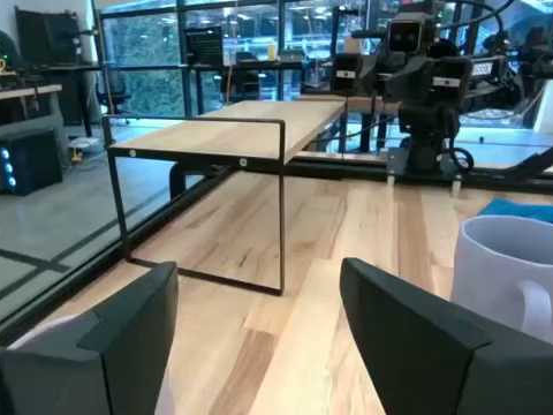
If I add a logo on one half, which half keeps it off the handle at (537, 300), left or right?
Left.
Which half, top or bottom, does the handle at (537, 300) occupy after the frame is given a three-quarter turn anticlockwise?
Bottom.
